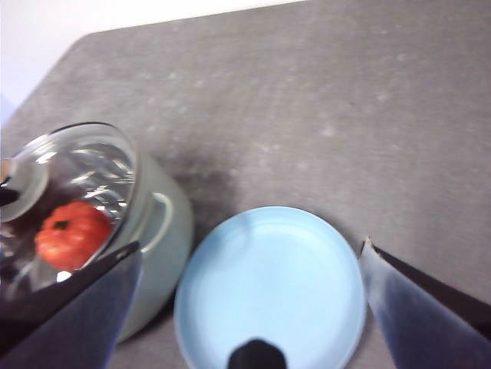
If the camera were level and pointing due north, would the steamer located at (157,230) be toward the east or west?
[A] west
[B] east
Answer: [A] west
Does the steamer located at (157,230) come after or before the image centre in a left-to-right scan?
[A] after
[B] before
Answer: [B] before
